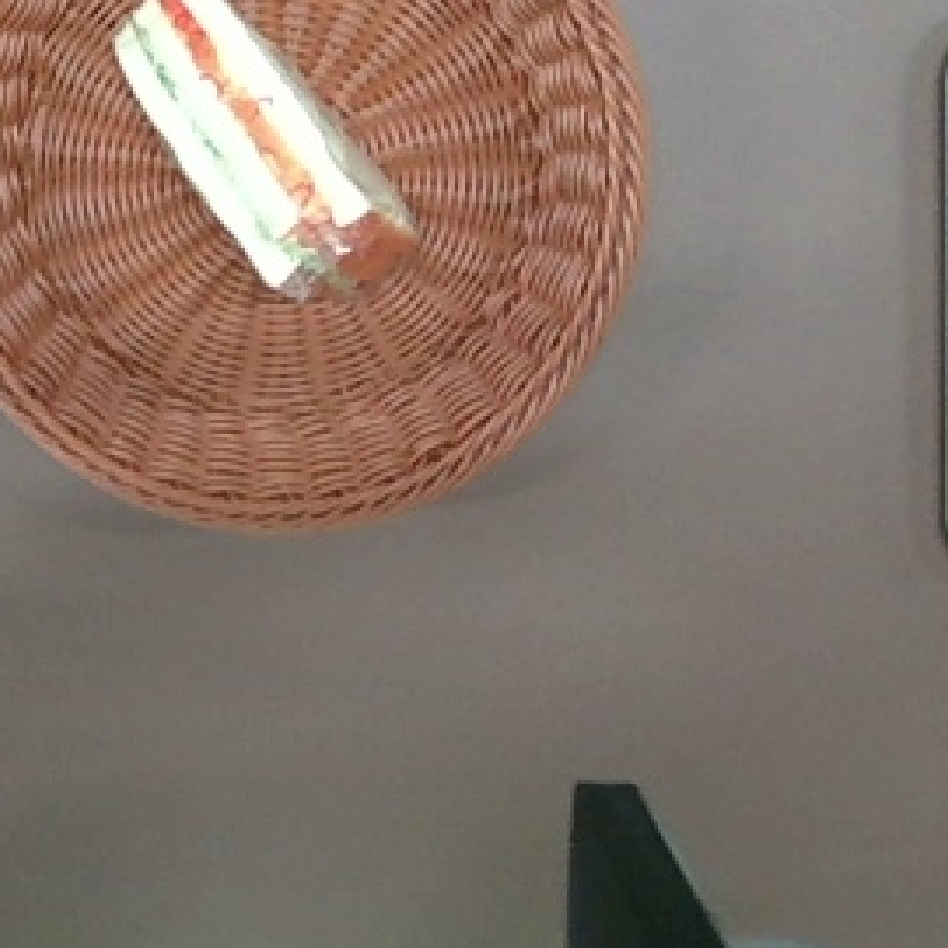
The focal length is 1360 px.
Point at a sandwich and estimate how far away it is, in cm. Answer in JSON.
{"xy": [264, 138], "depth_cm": 49.0}
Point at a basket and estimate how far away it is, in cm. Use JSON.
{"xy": [29, 264], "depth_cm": 59.0}
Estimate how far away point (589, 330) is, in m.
0.557
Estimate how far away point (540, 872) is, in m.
0.681
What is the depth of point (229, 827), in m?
0.676
